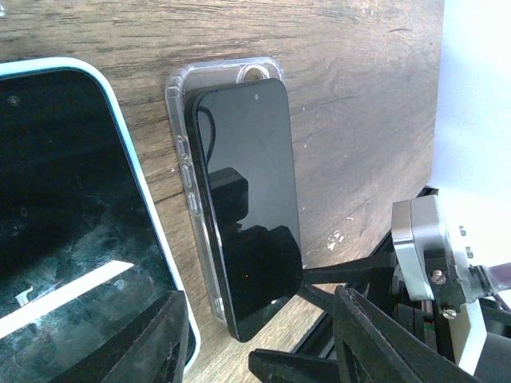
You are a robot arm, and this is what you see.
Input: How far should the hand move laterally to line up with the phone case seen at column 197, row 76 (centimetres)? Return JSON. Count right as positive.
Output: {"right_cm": -3}
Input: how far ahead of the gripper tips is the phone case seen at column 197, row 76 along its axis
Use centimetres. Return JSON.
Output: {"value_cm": 9}
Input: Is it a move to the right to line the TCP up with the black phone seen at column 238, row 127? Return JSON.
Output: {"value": false}
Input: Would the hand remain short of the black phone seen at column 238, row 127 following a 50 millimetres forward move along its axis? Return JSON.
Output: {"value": true}
